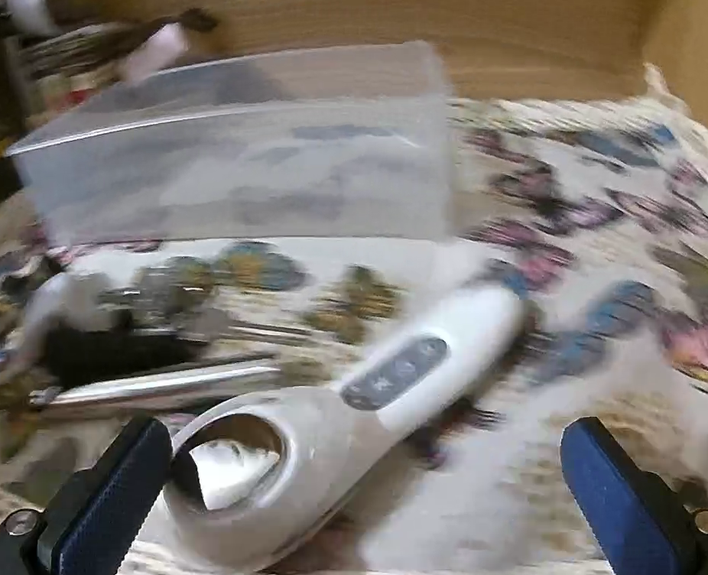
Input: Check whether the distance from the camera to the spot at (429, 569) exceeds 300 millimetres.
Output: no
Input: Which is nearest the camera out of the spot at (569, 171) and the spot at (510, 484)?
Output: spot at (510, 484)
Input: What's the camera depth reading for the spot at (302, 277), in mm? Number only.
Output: 222
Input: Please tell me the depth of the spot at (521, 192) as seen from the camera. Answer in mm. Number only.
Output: 269
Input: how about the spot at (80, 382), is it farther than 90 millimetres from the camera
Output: yes
